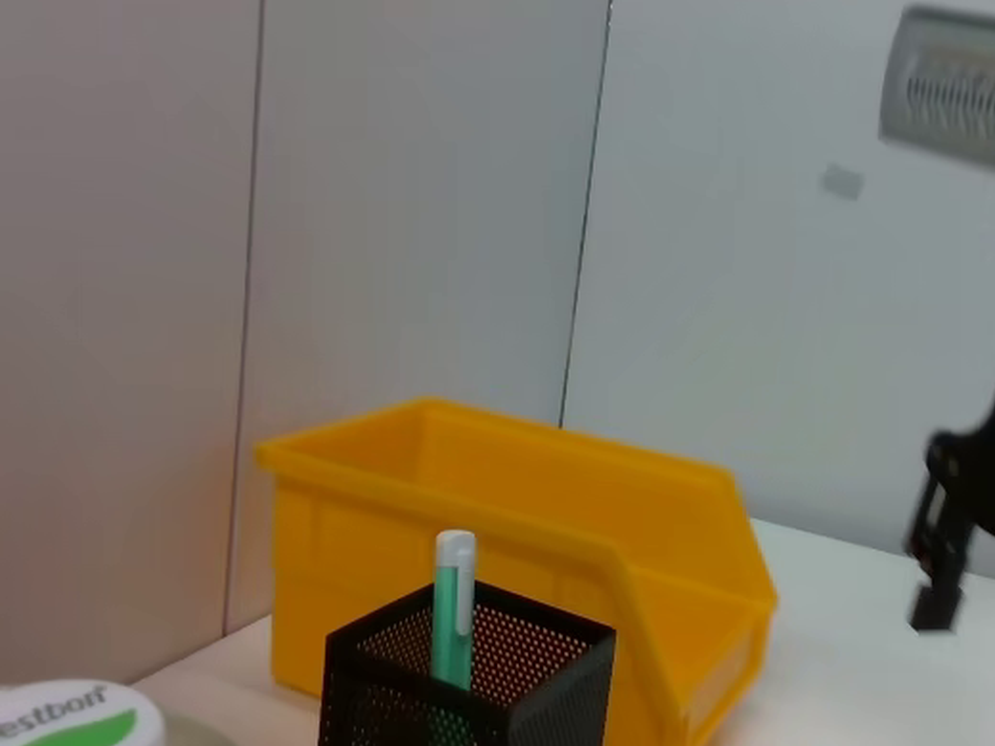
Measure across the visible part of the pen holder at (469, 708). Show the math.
True size ≈ 9.6 cm
Edges: (322, 697), (607, 697)
Apparent size = 607 - 322 = 285 px
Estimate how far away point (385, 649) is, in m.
0.407
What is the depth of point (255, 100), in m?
0.546
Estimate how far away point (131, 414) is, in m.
0.513
